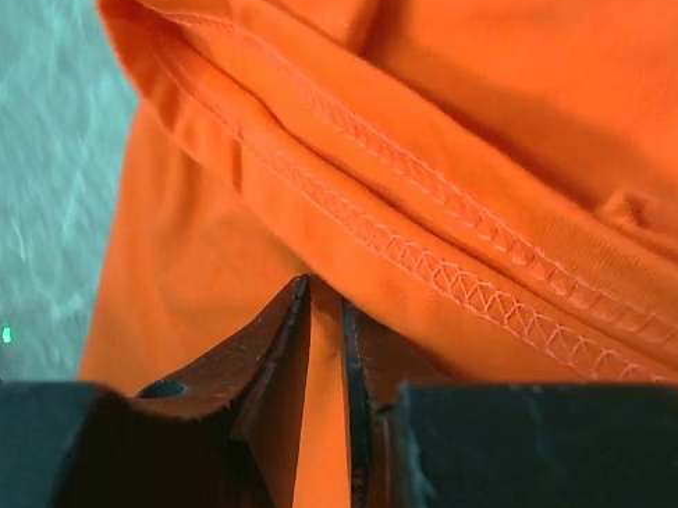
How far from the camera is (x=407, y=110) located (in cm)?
11.7

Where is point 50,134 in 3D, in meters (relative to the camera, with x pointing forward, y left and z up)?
(0.272, 0.145, 0.060)

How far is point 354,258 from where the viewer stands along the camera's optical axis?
126mm

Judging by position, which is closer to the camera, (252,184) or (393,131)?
(393,131)

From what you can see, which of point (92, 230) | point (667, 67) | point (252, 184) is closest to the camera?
point (667, 67)

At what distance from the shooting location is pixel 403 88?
0.12 metres

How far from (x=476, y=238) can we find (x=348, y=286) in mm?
32

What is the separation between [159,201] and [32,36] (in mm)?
148

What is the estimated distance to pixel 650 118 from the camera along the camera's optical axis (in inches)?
3.75

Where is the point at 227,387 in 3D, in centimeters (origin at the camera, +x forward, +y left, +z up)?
(7.6, 1.5, -1.8)

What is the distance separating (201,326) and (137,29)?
3.84 inches

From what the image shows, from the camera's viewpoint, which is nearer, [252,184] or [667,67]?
[667,67]

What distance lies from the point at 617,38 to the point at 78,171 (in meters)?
0.24

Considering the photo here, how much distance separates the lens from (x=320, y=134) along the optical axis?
0.13 meters

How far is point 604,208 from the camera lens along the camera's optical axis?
0.10 meters

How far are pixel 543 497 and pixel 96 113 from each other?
25.0 cm

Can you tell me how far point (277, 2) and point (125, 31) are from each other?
5.8cm

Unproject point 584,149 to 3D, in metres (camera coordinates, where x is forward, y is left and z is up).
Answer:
(0.102, -0.047, 0.020)

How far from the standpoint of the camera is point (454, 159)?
11.3 cm

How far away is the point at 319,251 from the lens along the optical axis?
134mm

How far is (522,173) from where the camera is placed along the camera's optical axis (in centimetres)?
10.4

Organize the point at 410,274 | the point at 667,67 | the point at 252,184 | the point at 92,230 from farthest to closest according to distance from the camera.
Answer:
the point at 92,230
the point at 252,184
the point at 410,274
the point at 667,67

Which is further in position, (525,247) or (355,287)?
(355,287)
